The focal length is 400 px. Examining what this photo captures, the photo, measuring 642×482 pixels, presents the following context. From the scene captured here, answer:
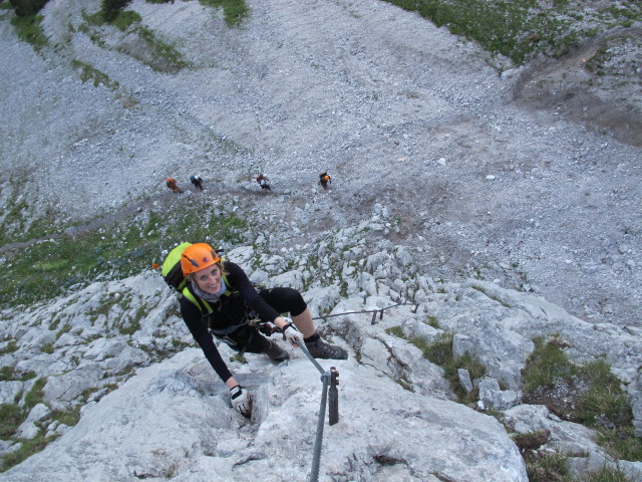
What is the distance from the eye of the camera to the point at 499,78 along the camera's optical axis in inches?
786

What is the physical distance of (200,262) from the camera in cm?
531

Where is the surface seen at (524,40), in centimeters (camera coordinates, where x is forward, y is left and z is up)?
(2042, -1045, 1030)

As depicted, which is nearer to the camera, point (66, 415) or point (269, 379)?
point (269, 379)

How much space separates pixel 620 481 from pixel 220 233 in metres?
15.2

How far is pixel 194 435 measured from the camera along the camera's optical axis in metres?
5.77

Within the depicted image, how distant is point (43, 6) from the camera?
38.7 metres

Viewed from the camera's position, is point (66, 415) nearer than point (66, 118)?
Yes

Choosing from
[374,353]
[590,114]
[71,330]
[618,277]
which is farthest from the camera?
[590,114]

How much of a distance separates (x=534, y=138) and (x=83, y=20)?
37291mm

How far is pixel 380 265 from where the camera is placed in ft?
41.8

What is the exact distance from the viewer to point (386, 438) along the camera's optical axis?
4969mm

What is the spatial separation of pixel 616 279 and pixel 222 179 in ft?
53.8

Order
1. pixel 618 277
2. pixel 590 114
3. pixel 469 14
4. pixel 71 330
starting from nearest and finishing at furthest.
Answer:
1. pixel 618 277
2. pixel 71 330
3. pixel 590 114
4. pixel 469 14

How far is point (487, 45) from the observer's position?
2128 cm

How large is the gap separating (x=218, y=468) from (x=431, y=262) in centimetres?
1005

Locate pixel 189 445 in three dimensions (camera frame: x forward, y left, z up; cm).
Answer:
(559, 186, -288)

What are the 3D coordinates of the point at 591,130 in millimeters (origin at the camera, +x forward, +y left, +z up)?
(16125, -10983, 4503)

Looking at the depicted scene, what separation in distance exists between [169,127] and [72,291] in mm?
11550

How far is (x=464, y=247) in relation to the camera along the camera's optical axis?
1357 centimetres

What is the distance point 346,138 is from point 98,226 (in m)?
13.4

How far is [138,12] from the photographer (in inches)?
1257

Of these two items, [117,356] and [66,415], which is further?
[117,356]
